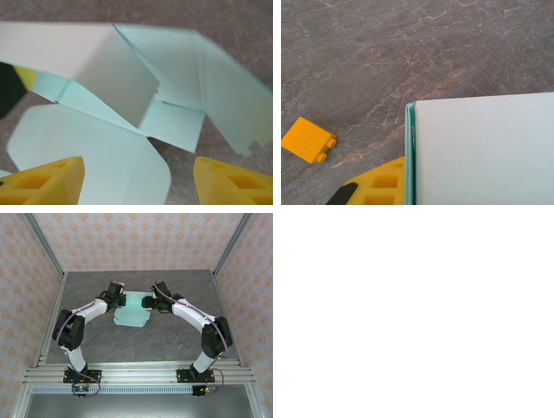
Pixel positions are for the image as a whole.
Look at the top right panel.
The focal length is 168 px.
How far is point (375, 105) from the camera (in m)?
0.20
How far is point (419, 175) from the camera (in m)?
0.05
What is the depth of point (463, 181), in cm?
4.5
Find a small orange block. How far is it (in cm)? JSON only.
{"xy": [307, 140], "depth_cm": 16.4}
